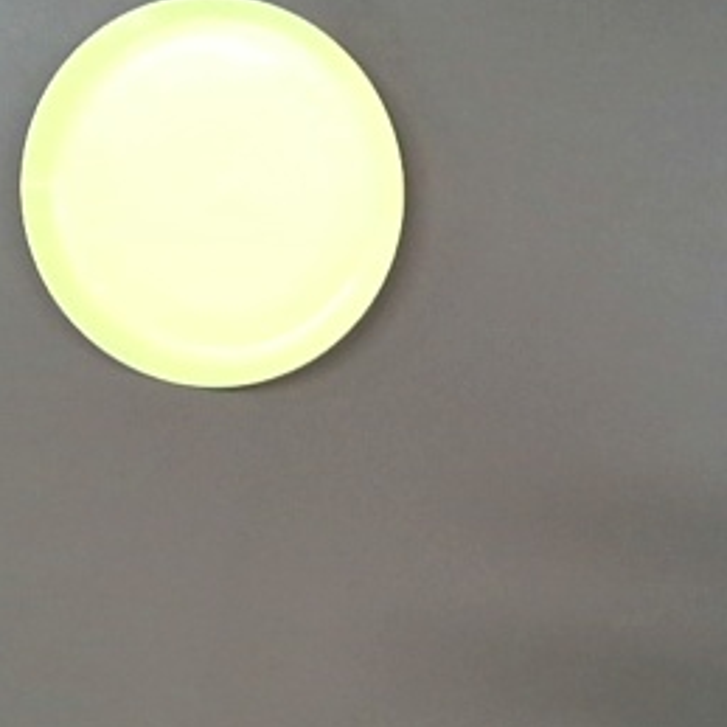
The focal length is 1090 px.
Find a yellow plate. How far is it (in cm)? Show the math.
Location: (209, 175)
Endpoints: (21, 190), (402, 190)
Size in pixels = 402 - 21 = 381 px
True size ≈ 18.6 cm
Depth = focal length * true size / size in pixels = 1090 * 18.6 / 381 = 53.2 cm
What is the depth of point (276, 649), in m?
0.58
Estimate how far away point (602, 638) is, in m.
0.57
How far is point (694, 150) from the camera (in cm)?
51.9
